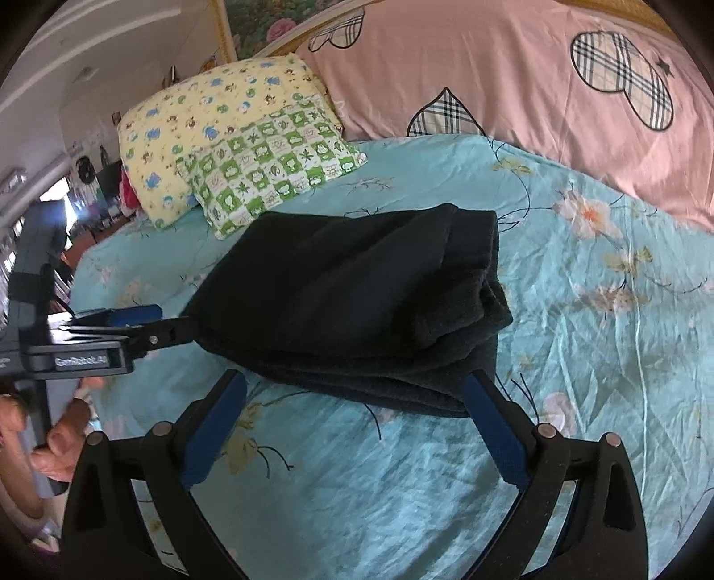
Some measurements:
Query: Between the point at (x=444, y=403) and the point @ (x=366, y=304), how far is it?
Result: 7.6 cm
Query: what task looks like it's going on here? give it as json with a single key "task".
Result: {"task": "folding or handling a dark piece of fabric on a bed with hand-held grippers"}
Query: Estimate depth: the point @ (x=366, y=304).
Result: 15.9 cm
Query: Less than 40 cm between the lens and the point at (x=236, y=358)? (yes/no)
Result: yes
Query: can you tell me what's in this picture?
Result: a dark folded piece of fabric lies on a blue flowered sheet with patterned pillows behind it, while gripper jaws reach in from the bottom and a hand holds another gripper on the left.
Query: distance from the point at (x=457, y=502) to the point at (x=311, y=401)?
Result: 11.8 cm
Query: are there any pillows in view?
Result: yes, there are a few pillows toward the back.
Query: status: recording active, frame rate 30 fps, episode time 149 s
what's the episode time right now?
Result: the episode time is 149 s.
